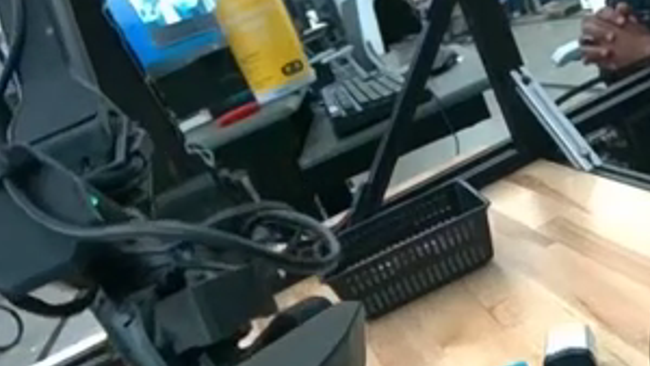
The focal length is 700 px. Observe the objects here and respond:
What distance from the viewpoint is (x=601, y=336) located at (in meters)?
0.410

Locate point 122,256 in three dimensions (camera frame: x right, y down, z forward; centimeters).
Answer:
(-10.9, 4.1, 41.0)

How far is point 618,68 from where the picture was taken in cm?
84.1

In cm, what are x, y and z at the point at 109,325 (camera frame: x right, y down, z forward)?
(-11.9, 8.1, 42.2)

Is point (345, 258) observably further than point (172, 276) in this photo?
Yes

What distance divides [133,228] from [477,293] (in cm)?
28.4

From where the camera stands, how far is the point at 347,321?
0.314 ft

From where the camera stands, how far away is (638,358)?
37.2 centimetres

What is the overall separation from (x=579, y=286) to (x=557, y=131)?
0.908 ft

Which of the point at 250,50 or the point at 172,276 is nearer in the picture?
the point at 172,276

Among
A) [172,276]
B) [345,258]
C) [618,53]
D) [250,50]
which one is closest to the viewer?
[172,276]

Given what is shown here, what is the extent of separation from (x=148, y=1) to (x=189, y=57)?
10.4 cm

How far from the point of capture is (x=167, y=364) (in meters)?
0.400

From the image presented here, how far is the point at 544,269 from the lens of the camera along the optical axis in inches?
20.60

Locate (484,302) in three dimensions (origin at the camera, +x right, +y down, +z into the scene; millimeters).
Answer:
(122, 91, 524)

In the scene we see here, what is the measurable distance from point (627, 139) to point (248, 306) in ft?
1.831

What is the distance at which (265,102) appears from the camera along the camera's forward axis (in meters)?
1.167

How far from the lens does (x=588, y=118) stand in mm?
767

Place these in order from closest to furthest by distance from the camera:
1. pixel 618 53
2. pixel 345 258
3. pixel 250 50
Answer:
pixel 345 258 → pixel 618 53 → pixel 250 50

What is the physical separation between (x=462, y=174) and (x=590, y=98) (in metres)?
0.179

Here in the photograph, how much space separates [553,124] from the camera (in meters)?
0.720

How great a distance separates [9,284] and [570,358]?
0.930 feet
